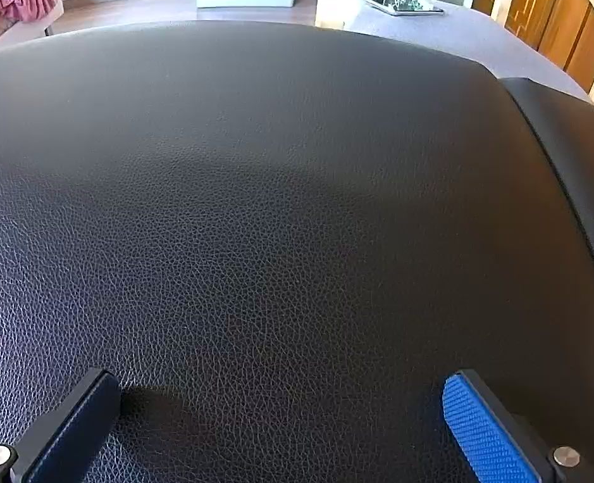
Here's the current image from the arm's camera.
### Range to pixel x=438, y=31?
53.6 cm

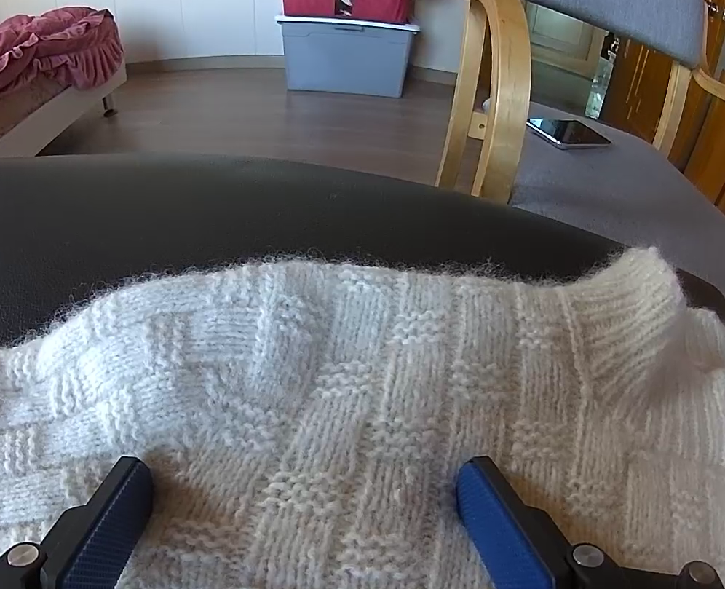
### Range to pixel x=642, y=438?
11.8 cm

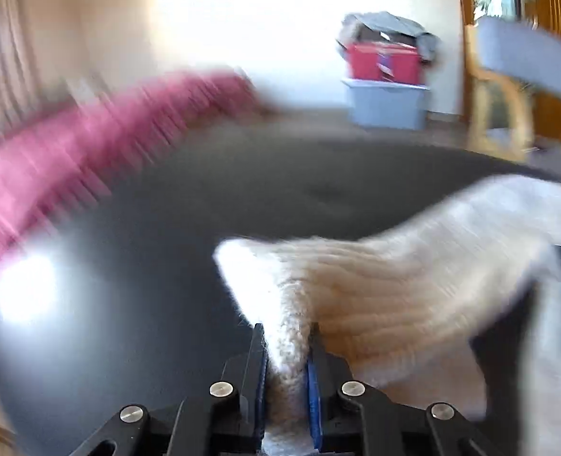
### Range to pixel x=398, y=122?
190.9 cm

